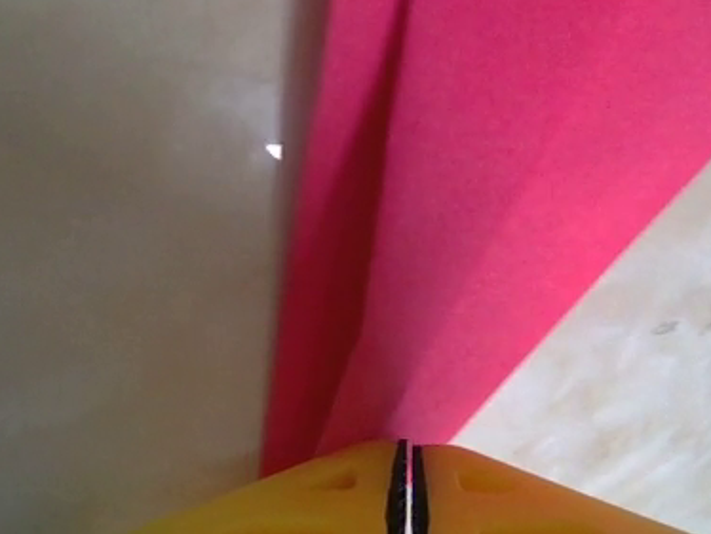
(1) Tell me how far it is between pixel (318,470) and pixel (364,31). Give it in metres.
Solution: Around 0.05 m.
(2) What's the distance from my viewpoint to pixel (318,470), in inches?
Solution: Around 3 in.
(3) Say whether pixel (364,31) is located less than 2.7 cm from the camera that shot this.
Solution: No.
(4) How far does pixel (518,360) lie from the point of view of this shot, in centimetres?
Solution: Around 10 cm.
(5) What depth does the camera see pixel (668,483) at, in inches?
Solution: Around 6 in.
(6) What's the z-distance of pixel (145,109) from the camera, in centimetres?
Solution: Around 6 cm.
